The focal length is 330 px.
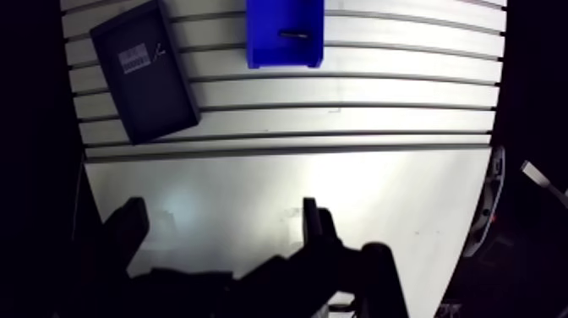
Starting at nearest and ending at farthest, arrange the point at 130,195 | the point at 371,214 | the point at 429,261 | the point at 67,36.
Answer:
the point at 67,36
the point at 130,195
the point at 371,214
the point at 429,261

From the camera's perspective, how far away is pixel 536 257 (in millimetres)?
1770

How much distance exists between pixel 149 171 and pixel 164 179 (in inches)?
1.25

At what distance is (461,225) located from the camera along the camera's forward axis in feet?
2.070

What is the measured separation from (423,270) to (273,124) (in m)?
0.489

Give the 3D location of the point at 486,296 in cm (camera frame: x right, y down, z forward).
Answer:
(182.5, 114.1, 228.3)

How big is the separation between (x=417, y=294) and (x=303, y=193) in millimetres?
434

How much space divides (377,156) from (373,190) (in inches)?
2.68

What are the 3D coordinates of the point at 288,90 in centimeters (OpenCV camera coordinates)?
(1.3, -12.2, 50.6)

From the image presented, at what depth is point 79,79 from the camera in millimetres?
472

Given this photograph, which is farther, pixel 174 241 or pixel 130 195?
pixel 174 241

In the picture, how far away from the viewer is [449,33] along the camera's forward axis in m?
0.466

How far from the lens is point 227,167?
0.547 m

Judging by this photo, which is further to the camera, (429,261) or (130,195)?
(429,261)

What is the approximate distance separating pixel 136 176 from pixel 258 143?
23.1cm

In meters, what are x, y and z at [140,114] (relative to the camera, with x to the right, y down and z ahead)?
(-0.234, -0.089, 0.502)

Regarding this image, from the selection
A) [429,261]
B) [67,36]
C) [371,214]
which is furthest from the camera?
[429,261]

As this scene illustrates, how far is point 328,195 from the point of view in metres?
0.580

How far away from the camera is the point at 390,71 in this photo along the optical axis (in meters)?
0.495

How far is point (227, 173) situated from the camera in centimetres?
55.3

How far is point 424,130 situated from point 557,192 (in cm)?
194.1

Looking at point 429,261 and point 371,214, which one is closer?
point 371,214

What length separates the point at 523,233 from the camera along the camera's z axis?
6.440ft
